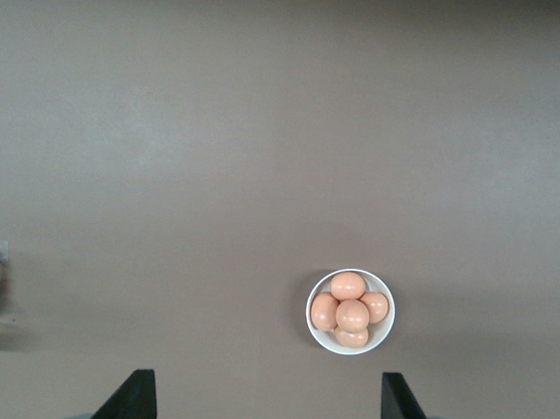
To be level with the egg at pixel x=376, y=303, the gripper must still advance 34.2 cm.
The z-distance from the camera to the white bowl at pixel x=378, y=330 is 52.6 cm.
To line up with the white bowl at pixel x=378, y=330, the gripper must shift right.
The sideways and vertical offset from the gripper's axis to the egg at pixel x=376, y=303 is 11.9 cm right and 6.4 cm down.
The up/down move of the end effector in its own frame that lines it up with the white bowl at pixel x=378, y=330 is 10.5 cm down.
